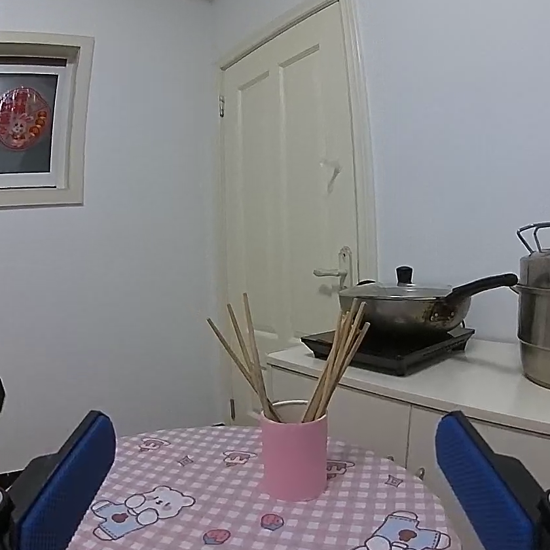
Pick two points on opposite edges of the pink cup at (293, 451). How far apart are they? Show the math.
Real size ≈ 7.6 cm
Edges: (262, 451), (326, 451)
Size in the image = 326 − 262 = 64 px
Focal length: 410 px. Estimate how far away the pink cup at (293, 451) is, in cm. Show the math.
Depth = focal length × real size ÷ size in the image = 410 × 7.6 ÷ 64 = 48.7 cm
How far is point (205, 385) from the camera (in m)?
2.055
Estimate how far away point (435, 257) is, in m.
1.097
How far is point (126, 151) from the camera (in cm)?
172.8
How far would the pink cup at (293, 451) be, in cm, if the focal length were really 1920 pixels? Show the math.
Depth = focal length × real size ÷ size in the image = 1920 × 7.6 ÷ 64 = 228.0 cm
